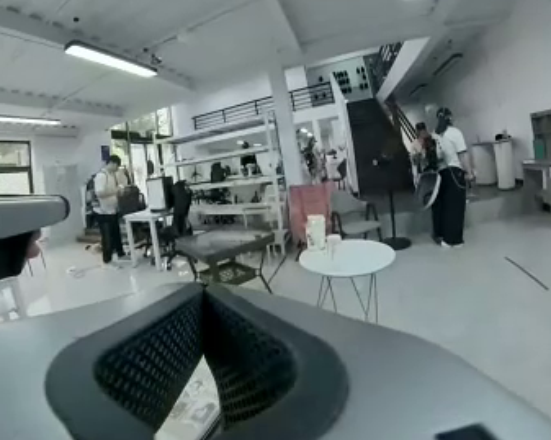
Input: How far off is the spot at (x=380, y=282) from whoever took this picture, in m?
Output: 2.46 m
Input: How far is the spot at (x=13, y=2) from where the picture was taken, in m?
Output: 0.79 m
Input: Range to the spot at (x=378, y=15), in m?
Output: 2.61 m
